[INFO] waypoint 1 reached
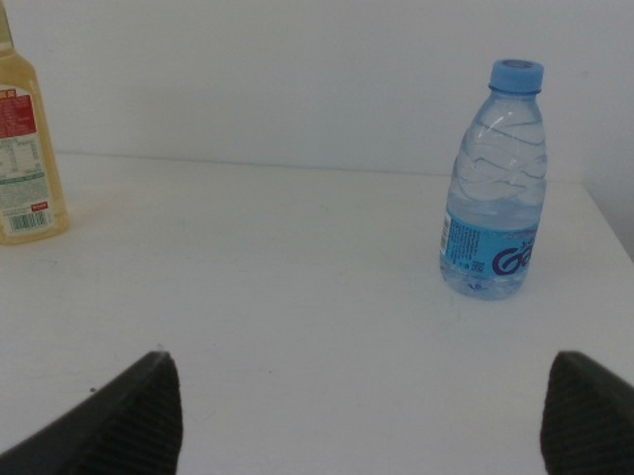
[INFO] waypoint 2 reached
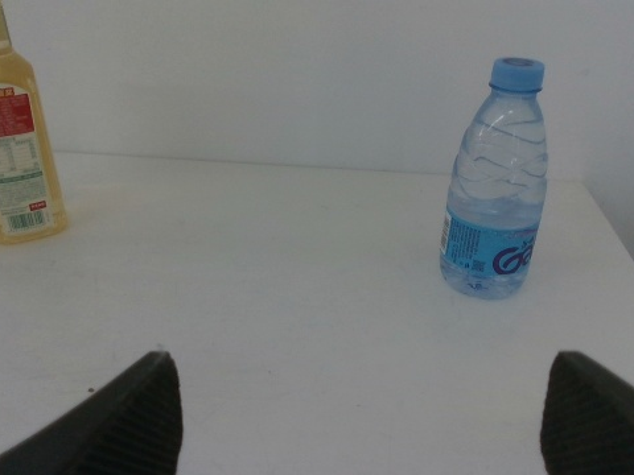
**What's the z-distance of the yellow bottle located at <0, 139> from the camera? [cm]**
Around 43.4 cm

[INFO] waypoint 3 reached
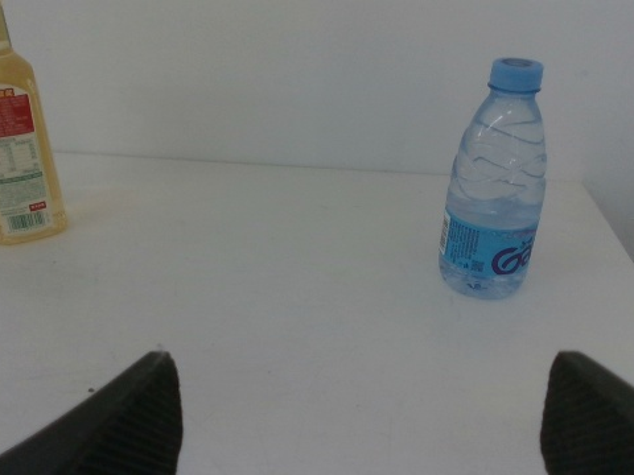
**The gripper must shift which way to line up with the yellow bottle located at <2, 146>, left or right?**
Left

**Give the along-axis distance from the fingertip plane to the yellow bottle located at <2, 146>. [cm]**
Around 33.1 cm

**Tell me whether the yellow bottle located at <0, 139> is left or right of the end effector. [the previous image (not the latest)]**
Left

